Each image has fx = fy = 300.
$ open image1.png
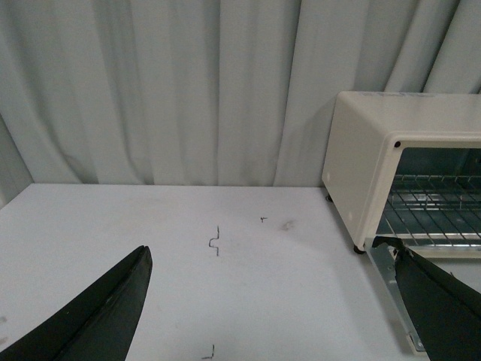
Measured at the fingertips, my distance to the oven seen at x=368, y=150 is 33.5 centimetres.
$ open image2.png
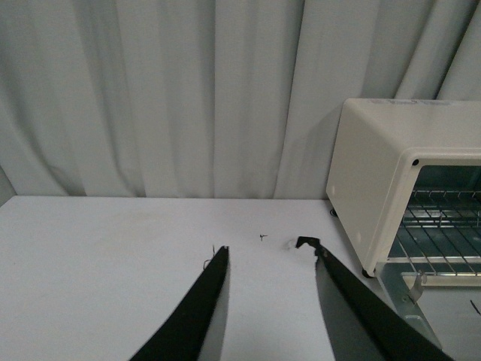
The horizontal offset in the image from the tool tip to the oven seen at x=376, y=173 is 15.9 centimetres right.
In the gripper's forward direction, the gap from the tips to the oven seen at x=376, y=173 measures 24.9 centimetres.
